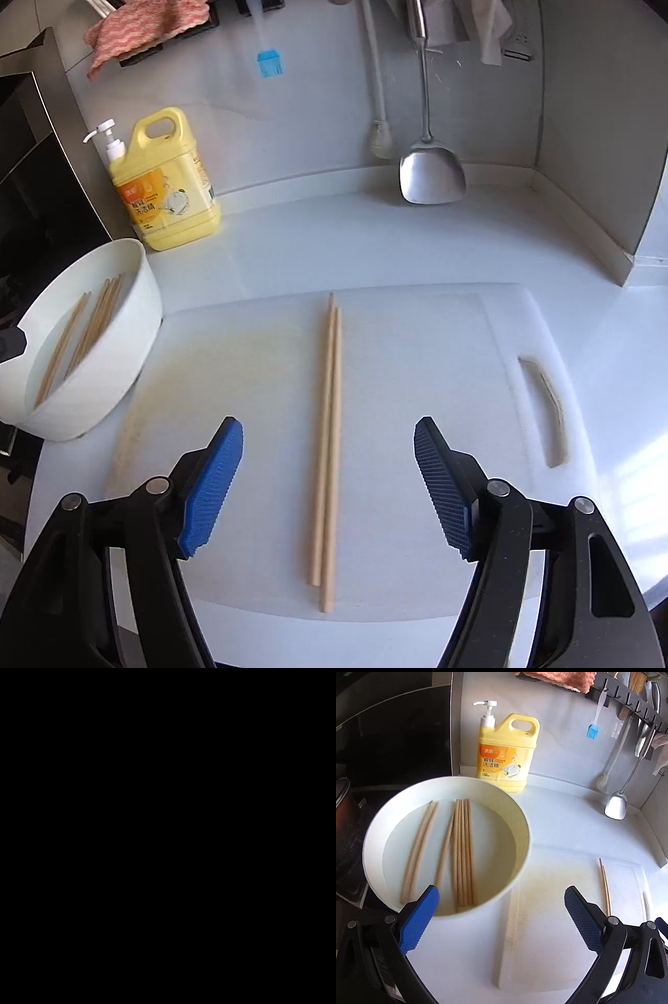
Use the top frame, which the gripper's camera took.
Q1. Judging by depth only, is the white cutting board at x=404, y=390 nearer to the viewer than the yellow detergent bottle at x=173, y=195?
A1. Yes

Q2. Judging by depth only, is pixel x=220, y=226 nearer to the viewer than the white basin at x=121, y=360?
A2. No

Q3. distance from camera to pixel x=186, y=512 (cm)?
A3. Roughly 6.3 cm from the viewpoint.

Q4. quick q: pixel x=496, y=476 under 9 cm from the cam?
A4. No

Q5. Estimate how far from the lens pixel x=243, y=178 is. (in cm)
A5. It's roughly 45.6 cm from the lens.

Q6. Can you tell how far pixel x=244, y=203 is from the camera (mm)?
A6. That's 477 mm.

